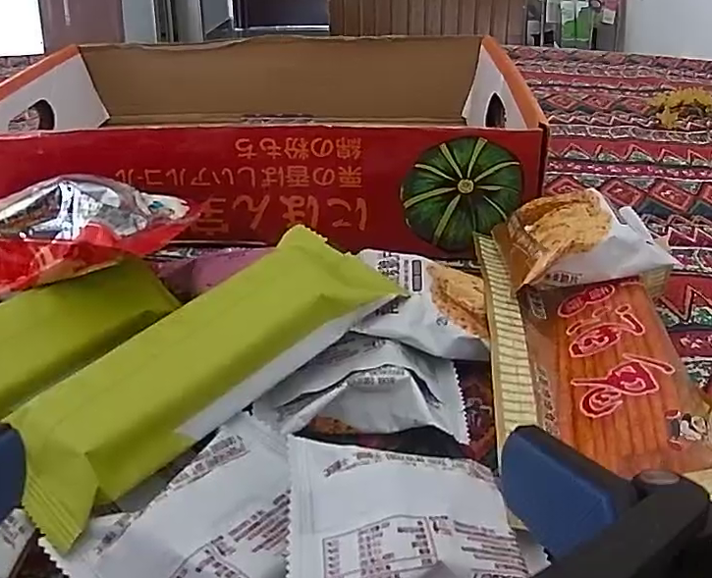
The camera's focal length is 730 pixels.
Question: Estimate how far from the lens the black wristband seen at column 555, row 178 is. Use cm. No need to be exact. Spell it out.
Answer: not in frame

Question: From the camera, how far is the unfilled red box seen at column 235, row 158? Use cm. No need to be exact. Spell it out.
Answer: thirty-four centimetres

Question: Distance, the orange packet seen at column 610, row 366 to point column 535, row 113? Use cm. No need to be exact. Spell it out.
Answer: fifteen centimetres

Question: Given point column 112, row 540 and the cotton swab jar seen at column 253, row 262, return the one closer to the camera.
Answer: no cotton swab jar in this image

